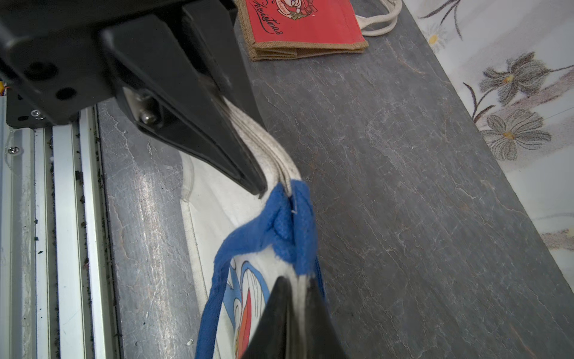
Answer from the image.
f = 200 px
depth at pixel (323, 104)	39.1 cm
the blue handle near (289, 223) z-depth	9.0 cm
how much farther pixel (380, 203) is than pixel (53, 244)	11.2 cm
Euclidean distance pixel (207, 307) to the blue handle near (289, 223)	14.8 cm
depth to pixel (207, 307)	18.0 cm
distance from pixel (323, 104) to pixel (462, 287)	38.2 cm
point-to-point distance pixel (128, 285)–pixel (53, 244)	9.9 cm
